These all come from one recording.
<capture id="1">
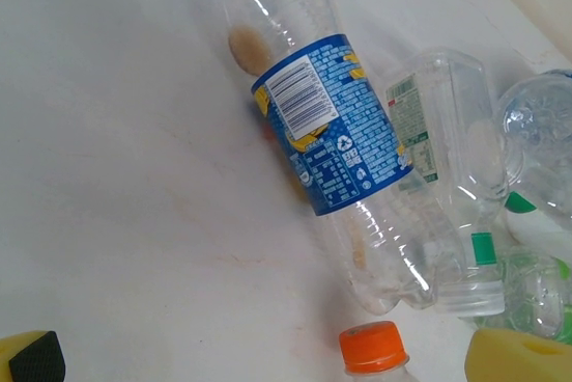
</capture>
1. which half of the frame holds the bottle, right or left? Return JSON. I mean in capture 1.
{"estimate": "right"}
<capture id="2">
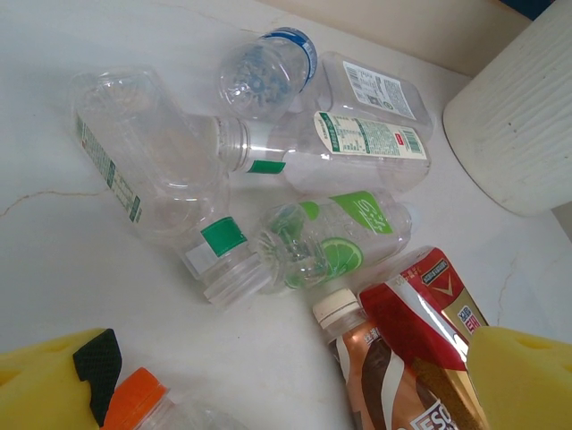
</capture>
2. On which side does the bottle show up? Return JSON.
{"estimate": "right"}
